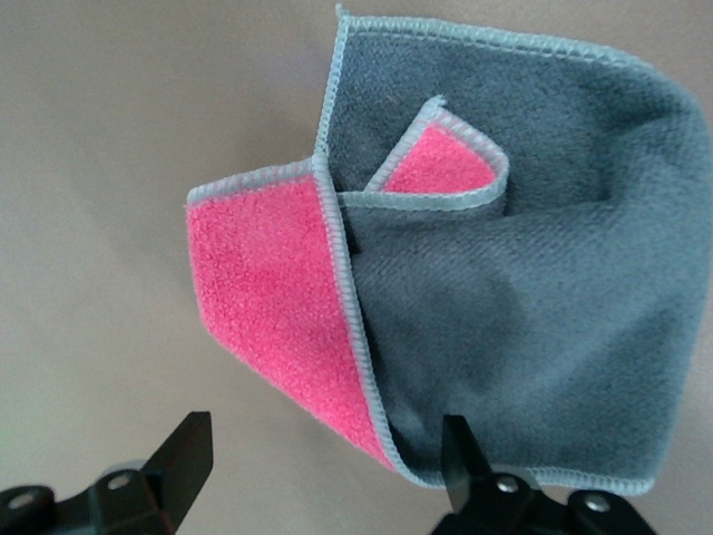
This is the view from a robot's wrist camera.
camera-to-pixel column 423, row 114 distance: 15.1cm
pixel column 452, row 342 distance from viewpoint: 14.9cm
viewer distance to pixel column 648, row 175: 12.1cm
pixel column 633, row 118 camera distance: 13.2cm
distance from camera to pixel column 192, row 399: 22.7cm
closest between pixel column 315, row 518 and pixel column 287, row 271: Pixel column 287, row 271
